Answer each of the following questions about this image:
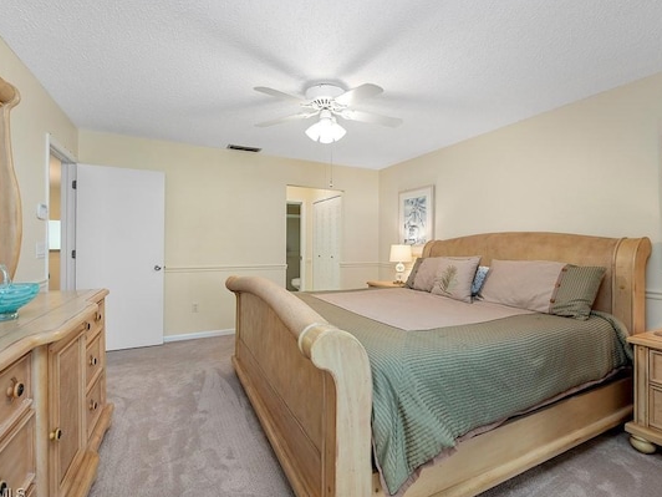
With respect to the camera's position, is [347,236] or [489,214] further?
[347,236]

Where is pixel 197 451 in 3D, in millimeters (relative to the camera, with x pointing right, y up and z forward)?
(-747, -1135, 1903)

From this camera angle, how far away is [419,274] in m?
3.36

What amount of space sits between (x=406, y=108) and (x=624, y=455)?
278 cm

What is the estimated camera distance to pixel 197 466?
1.78 meters

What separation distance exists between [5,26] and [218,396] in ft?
8.63

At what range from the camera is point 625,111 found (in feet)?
7.85

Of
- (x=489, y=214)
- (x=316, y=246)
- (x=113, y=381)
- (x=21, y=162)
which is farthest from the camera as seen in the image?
(x=316, y=246)

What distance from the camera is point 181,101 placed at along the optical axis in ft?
9.27

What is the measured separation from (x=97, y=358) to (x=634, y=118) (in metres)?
3.87

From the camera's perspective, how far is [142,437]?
2036 mm

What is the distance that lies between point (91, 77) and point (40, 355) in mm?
2199

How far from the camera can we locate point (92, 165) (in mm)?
3618

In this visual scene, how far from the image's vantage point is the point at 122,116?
3.19 metres

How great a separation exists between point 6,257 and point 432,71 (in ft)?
8.77

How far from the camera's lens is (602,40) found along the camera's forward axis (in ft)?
6.18

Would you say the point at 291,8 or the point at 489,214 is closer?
the point at 291,8

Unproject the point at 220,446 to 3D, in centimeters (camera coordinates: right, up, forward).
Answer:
(-63, -113, 195)

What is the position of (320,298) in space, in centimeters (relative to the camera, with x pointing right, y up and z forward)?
(-8, -41, 276)

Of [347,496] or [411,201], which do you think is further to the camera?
[411,201]

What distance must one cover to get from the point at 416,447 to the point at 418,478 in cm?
18

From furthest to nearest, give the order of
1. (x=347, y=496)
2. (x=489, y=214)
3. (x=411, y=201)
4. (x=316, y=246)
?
(x=316, y=246)
(x=411, y=201)
(x=489, y=214)
(x=347, y=496)

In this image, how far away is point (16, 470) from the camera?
3.42 feet
